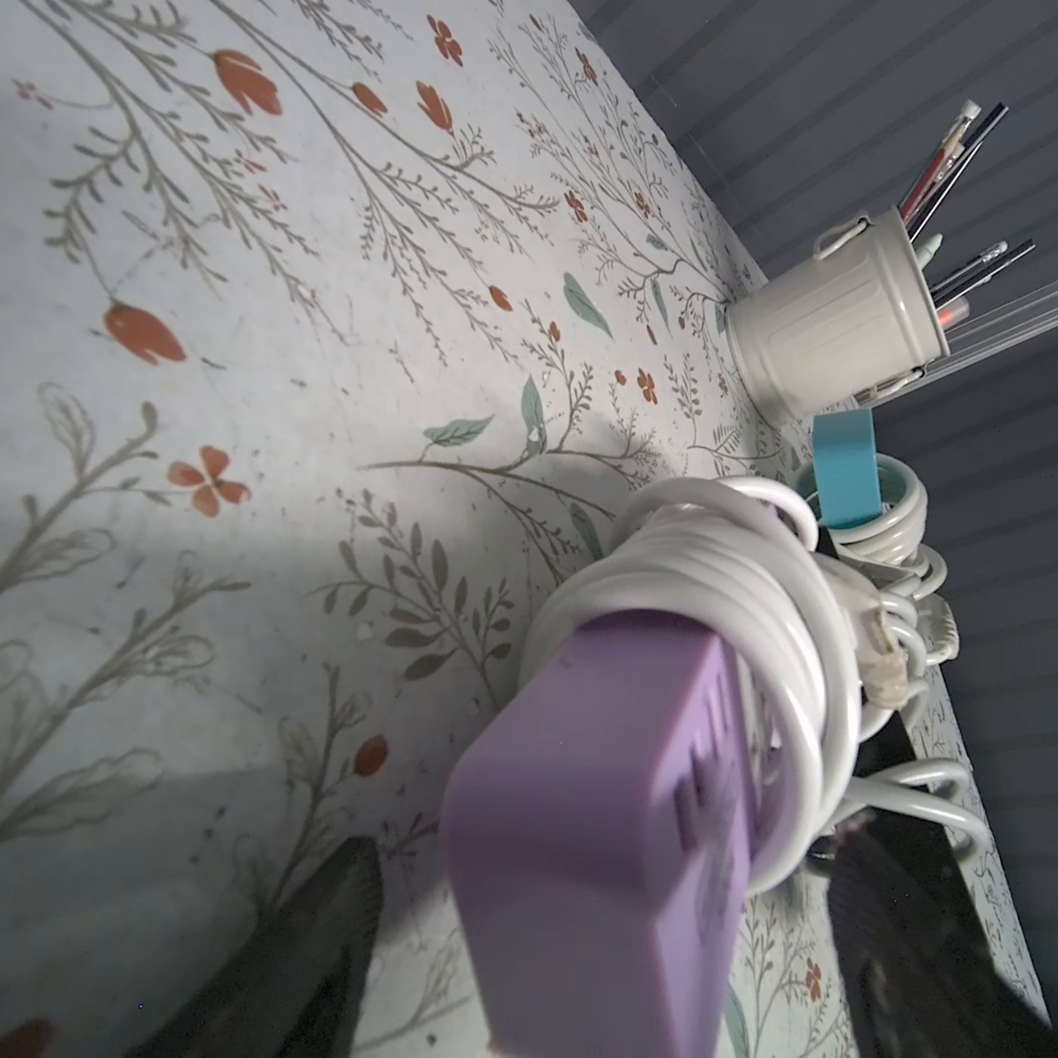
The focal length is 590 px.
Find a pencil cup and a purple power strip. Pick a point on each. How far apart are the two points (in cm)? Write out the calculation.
Pencil cup: at (835, 332), depth ≈ 36.2 cm
Purple power strip: at (599, 799), depth ≈ 7.5 cm
Offset in the image plane ≈ 20.3 cm
Depth offset = 36.2 - 7.5 = 28.7 cm
Total distance = √(offset in the image plane² + depth offset²) = √(20.3² + 28.7²) = 35.2 cm
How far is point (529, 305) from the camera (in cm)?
20.7
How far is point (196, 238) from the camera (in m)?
0.116
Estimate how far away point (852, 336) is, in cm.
36.1
